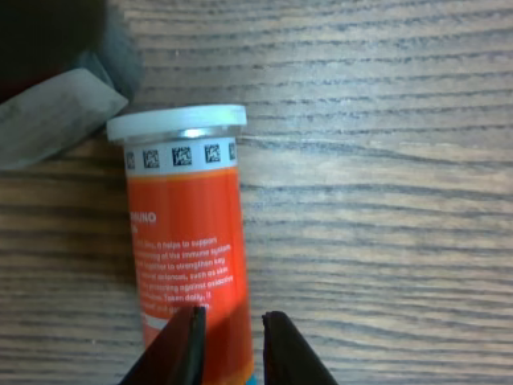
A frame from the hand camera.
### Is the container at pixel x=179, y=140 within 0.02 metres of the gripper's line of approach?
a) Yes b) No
b

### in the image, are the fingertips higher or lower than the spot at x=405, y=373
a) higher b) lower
a

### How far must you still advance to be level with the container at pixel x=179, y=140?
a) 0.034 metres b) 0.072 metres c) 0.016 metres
c

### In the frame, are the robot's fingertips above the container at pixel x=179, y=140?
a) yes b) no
b

